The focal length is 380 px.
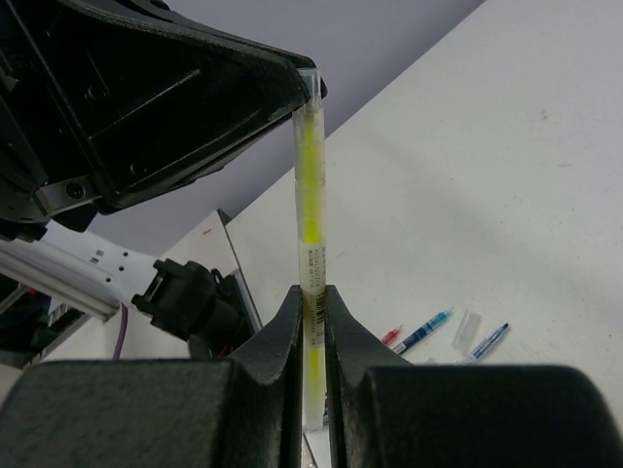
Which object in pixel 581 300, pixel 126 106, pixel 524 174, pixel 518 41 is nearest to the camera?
pixel 126 106

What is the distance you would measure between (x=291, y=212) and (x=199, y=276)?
224mm

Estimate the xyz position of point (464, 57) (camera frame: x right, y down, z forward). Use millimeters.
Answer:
(242, -304, 630)

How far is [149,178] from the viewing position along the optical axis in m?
0.134

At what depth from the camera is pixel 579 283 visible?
34.9 centimetres

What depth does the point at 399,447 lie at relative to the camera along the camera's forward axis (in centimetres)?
3.0

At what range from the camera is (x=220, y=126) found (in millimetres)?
122

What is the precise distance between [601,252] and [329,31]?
0.538 m

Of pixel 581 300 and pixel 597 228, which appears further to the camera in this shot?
pixel 597 228

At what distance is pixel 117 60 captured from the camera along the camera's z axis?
5.03 inches

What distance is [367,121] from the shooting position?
2.222 ft

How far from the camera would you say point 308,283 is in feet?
0.464

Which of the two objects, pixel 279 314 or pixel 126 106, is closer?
pixel 279 314

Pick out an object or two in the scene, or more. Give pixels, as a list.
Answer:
- small clear cap (467,325)
- clear plastic barrel (310,185)

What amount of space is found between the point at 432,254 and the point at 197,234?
0.481 m

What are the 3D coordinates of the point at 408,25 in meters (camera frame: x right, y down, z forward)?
(0.165, -0.396, 0.702)

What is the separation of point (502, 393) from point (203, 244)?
0.729 meters

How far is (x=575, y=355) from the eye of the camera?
1.046 feet
